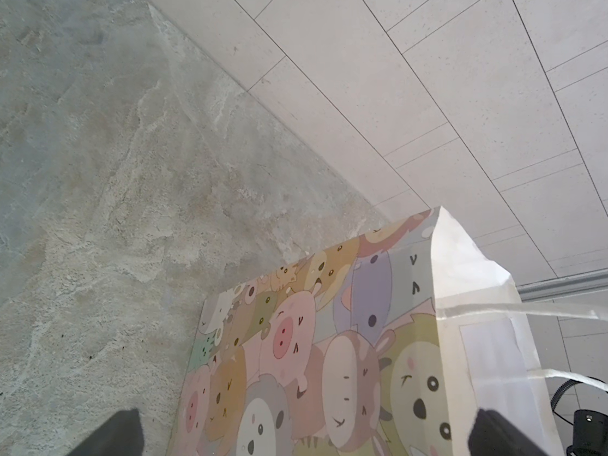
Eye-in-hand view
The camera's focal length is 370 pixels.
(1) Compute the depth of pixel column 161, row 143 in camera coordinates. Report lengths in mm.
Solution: 402
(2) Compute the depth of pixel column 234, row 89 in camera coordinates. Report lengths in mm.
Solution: 519
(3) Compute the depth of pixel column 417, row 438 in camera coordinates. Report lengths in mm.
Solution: 157
